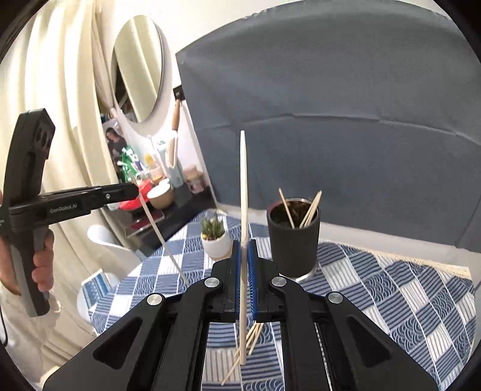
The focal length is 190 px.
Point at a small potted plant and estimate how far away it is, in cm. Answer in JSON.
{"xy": [216, 241], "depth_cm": 45.0}
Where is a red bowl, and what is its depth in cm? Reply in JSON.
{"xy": [131, 205], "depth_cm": 63.1}
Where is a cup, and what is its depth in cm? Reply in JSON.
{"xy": [293, 247], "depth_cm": 32.6}
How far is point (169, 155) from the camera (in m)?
0.60
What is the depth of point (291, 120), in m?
0.40
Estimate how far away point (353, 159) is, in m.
0.36
